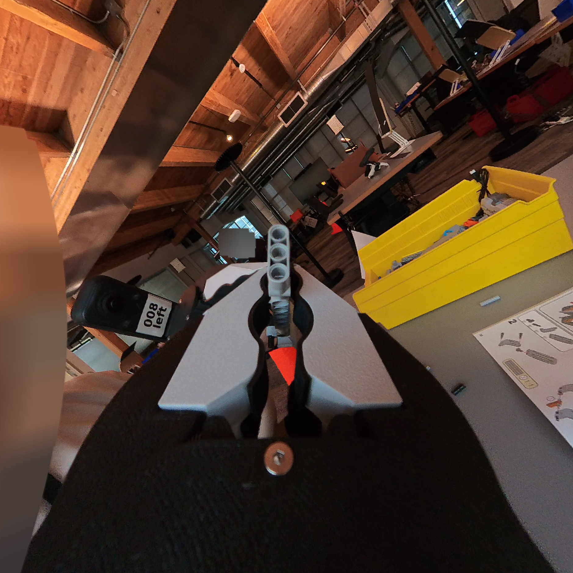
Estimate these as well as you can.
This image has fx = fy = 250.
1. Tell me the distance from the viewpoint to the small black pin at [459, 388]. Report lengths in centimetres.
28.3 centimetres
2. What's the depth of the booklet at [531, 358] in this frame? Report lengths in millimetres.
256 millimetres
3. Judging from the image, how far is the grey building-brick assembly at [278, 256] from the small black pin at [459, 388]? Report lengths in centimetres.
30.5 centimetres
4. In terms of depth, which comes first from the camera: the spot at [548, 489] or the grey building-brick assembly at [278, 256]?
the grey building-brick assembly at [278, 256]
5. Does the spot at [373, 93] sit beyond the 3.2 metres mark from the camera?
no
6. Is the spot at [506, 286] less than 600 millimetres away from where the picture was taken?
yes
